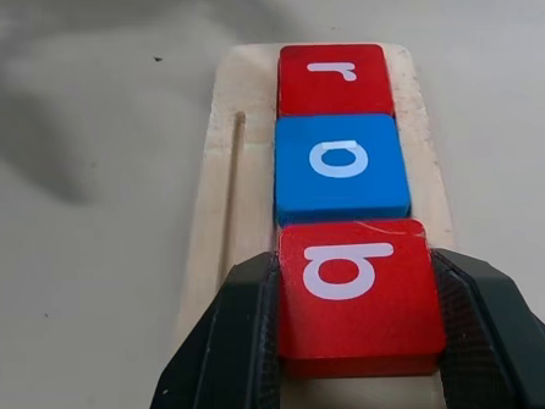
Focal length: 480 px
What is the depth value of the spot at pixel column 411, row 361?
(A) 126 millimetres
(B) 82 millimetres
B
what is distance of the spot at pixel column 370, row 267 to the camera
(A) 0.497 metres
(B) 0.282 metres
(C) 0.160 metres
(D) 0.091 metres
D
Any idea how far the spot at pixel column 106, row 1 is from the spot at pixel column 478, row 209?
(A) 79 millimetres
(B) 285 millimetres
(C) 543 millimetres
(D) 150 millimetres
D
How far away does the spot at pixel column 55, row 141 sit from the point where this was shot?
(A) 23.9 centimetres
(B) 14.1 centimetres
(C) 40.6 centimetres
B
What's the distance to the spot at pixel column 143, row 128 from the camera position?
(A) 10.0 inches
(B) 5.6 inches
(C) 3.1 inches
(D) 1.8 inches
B
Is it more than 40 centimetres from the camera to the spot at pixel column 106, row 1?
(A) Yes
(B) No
B
